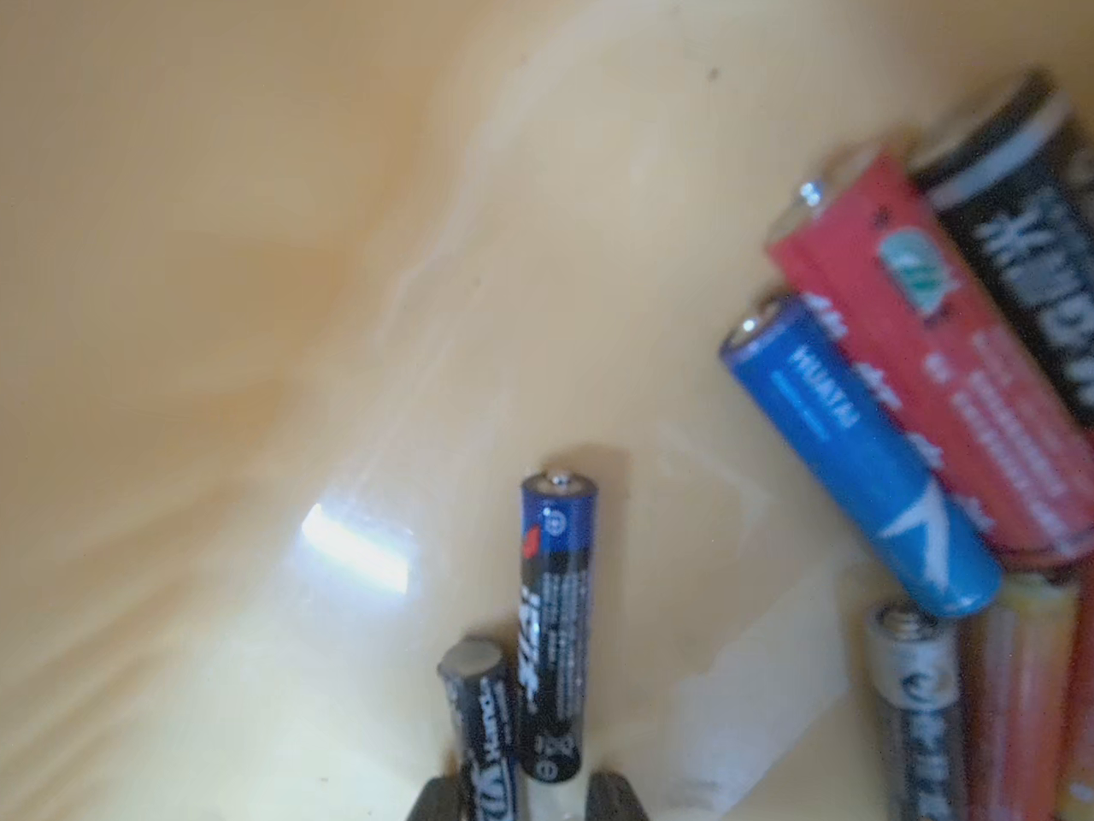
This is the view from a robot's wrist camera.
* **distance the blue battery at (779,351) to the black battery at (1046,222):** 2.6 centimeters
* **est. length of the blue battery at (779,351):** 4.4 centimeters
